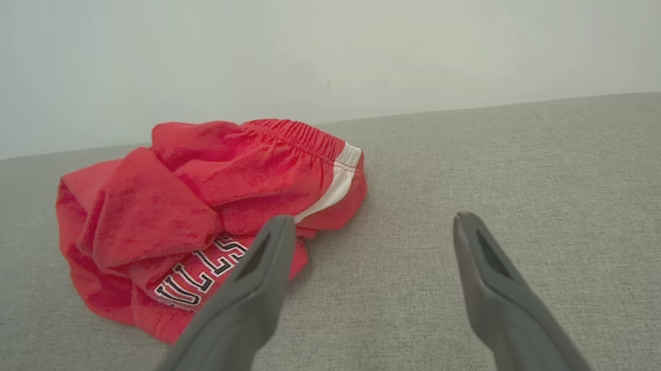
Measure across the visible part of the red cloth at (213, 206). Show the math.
True size ≈ 18.9 cm
Endpoints: (73, 283), (338, 139)
Apparent size = sqrt((338 - 73)^2 + (283 - 139)^2) = 302 px
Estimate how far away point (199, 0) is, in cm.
55.2
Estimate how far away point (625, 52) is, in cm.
55.8
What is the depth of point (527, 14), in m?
0.539
